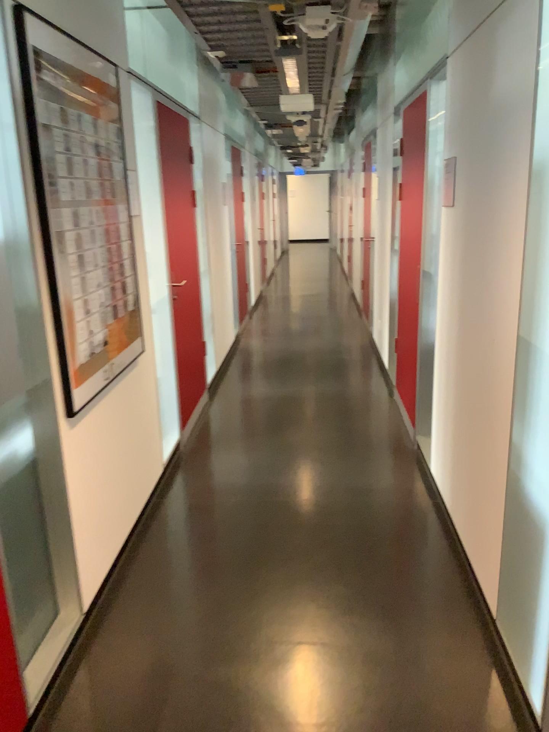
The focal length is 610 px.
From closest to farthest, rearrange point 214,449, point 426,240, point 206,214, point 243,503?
point 243,503 < point 426,240 < point 214,449 < point 206,214

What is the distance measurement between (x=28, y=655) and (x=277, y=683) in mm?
809

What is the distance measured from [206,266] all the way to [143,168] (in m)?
1.63

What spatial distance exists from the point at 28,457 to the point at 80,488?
0.97 ft

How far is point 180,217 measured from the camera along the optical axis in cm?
413

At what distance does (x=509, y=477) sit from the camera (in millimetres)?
1990

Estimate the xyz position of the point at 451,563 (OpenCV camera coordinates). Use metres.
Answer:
(0.78, 0.89, 2.65)

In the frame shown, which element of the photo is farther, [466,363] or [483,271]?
[466,363]

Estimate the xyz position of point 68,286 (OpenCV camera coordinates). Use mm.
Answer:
(-700, -246, 2080)

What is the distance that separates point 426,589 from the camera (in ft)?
8.16

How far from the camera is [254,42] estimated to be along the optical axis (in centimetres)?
332

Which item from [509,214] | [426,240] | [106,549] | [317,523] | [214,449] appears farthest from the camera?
[214,449]

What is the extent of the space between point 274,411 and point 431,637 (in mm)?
2560

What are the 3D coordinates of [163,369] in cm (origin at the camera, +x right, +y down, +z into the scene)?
(-62, 6, 343)

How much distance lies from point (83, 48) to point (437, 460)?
8.22 ft

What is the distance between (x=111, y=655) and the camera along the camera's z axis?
219 centimetres

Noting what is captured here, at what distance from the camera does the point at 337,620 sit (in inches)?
91.3

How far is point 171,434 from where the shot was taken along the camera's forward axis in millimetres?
3748

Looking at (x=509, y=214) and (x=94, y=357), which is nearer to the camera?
(x=509, y=214)

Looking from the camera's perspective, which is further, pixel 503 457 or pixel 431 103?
pixel 431 103

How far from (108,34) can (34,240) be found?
48.0 inches

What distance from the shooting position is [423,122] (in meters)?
3.49

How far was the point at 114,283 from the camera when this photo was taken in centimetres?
255
